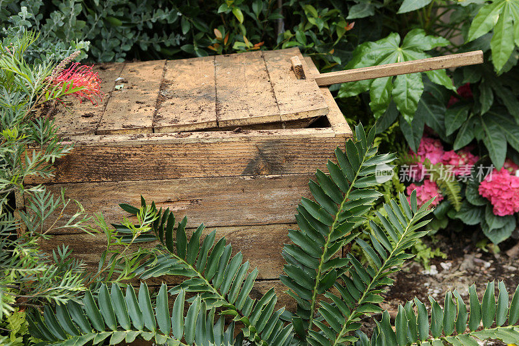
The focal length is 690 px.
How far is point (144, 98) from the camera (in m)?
1.813
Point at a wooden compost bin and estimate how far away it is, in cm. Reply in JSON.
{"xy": [202, 149], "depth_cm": 163.6}
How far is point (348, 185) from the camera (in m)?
1.679
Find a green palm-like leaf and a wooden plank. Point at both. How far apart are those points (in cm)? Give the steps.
Green palm-like leaf: pixel (331, 226), depth ≈ 166.6 cm
Wooden plank: pixel (194, 160), depth ≈ 164.7 cm
Gap across the image ≈ 36.5 cm
Depth gap = 166.6 - 164.7 = 1.9 cm
Total distance = sqrt(gap across the image^2 + depth gap^2) = sqrt(36.5^2 + 1.9^2) = 36.5 cm
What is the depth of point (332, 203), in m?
1.669
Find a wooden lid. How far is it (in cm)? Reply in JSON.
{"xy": [197, 95], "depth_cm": 182.3}
